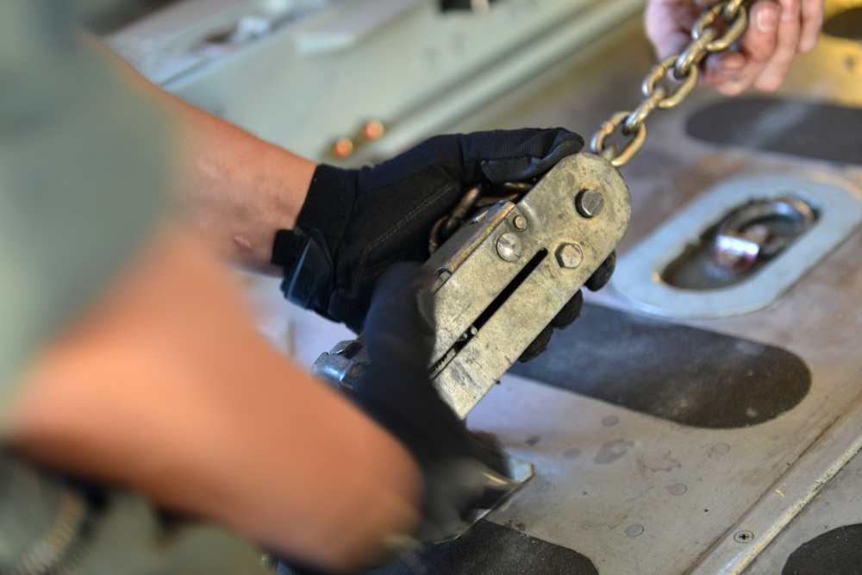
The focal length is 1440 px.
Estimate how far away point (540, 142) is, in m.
0.808
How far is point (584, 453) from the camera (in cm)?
85.5
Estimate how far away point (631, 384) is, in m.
0.904
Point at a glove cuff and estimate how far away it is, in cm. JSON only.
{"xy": [315, 238], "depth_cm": 85.9}
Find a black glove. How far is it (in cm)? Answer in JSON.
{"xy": [396, 211], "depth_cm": 84.8}
